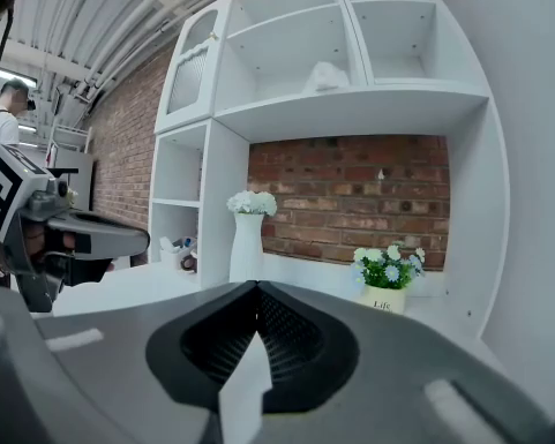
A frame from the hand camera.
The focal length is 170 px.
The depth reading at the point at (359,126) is 44.1 centimetres.
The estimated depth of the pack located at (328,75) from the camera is 28.5 centimetres.
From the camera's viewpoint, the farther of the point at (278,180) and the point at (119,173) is the point at (119,173).
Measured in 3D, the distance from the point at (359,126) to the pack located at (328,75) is 20.6 centimetres.
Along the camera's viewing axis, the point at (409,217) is 54.1 centimetres out.
